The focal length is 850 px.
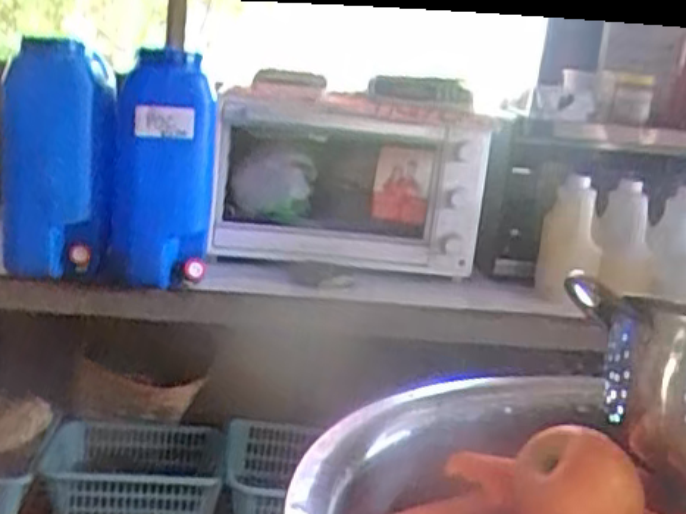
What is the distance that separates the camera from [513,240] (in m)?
2.94

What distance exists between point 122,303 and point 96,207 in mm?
184

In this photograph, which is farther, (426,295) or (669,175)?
(426,295)

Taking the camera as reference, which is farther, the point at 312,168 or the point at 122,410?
the point at 122,410

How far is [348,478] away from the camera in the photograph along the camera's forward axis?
539mm

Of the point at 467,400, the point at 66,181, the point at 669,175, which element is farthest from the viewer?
the point at 669,175

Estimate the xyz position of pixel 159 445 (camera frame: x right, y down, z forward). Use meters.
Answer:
(-0.442, 0.454, 2.016)

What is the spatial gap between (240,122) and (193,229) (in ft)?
1.17

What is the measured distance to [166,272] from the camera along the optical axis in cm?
157.5

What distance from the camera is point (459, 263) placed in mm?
1796

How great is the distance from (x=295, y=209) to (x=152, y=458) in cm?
70.8

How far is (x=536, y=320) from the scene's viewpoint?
180.8 centimetres

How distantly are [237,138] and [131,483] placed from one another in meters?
0.76

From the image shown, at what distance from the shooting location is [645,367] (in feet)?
1.86

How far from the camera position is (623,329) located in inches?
22.88

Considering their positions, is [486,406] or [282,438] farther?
[282,438]

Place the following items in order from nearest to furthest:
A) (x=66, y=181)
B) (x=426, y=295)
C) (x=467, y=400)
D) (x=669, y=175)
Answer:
1. (x=467, y=400)
2. (x=66, y=181)
3. (x=669, y=175)
4. (x=426, y=295)

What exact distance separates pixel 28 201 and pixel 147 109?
0.32 metres

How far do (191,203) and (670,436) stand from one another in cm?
111.5

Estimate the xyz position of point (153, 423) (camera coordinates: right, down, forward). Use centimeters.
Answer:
(-45.2, 39.8, 199.7)

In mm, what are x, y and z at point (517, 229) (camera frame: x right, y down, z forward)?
(582, -91, 2860)

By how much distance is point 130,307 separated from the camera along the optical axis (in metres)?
1.53

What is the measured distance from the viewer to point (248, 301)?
177.0cm
